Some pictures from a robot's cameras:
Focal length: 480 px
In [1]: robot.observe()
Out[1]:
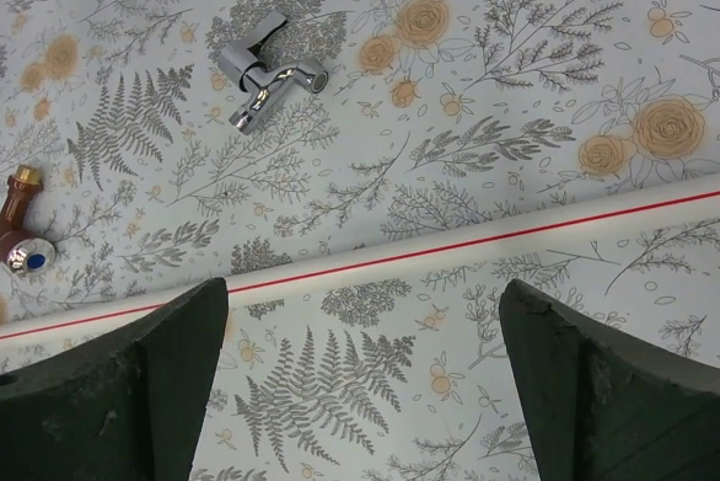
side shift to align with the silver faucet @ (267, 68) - 8 centimeters to the left
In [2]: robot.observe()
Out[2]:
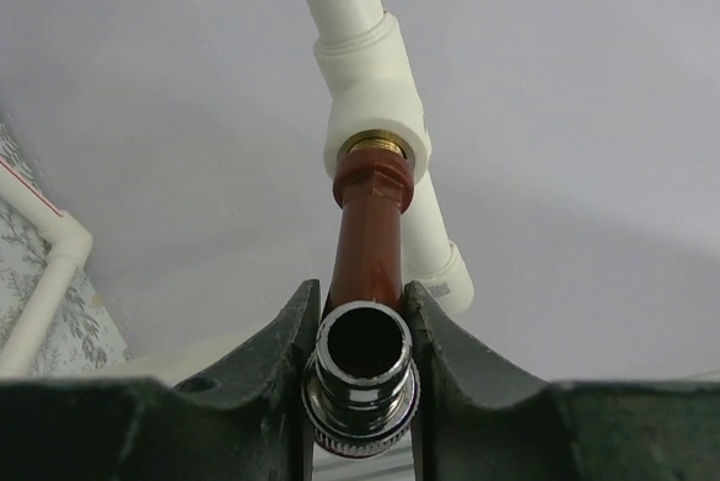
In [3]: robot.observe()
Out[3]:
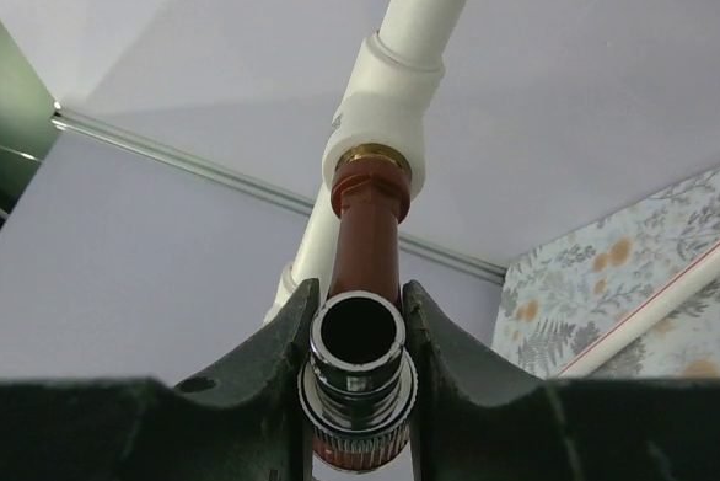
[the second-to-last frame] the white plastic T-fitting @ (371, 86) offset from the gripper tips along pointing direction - 7 centimeters
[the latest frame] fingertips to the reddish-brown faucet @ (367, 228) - 2 centimeters
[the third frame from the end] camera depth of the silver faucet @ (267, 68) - 39 centimeters
